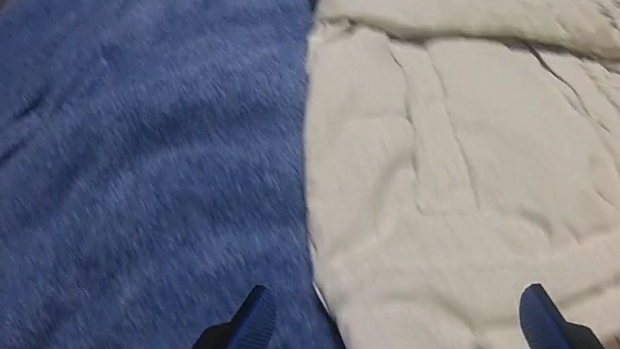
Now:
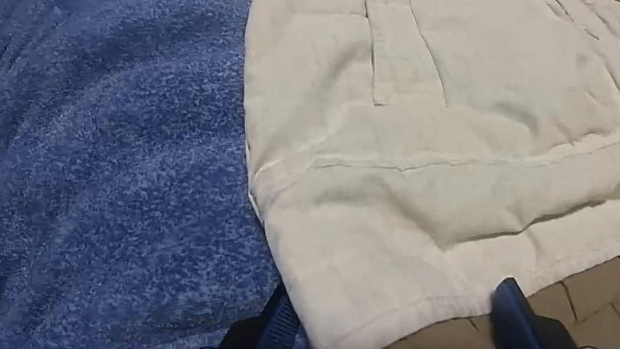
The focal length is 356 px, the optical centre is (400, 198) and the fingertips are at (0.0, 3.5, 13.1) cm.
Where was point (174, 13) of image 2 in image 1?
[231, 97]
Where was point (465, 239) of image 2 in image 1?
[494, 328]
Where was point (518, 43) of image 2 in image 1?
[539, 150]
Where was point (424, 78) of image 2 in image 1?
[459, 185]
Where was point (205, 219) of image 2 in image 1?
[272, 301]
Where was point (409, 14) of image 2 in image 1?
[445, 116]
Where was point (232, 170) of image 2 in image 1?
[295, 259]
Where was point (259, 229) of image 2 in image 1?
[319, 312]
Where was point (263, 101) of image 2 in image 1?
[325, 206]
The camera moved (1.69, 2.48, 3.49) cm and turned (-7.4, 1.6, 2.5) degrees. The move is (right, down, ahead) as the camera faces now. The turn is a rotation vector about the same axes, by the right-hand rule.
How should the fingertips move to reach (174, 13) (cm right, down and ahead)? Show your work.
Same point in image 1: (231, 97)
Lens distortion: too large to triangulate
Depth by eye ≈ 16.7 cm
Right of the camera ≈ -14.1 cm
Down from the camera ≈ -11.6 cm
Offset = (right, down, depth) − fingertips = (-14.1, -11.6, 16.7) − (0.0, 3.5, 13.1) = (-14.1, -15.1, 3.6) cm
If I closed now, would that point be between the fingertips? no
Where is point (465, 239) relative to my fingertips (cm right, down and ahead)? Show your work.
Same point in image 1: (494, 328)
Lens distortion: too large to triangulate
Depth by eye ≈ 12.5 cm
Right of the camera = (x − centre x) × depth ÷ focal length = (465 − 400) × 12.5 ÷ 356 = 2.3 cm
Down from the camera = (y − centre y) × depth ÷ focal length = (239 − 198) × 12.5 ÷ 356 = 1.4 cm
Offset = (right, down, depth) − fingertips = (2.3, 1.4, 12.5) − (0.0, 3.5, 13.1) = (2.3, -2.1, -0.6) cm
If I closed now, would that point be between the fingertips? no
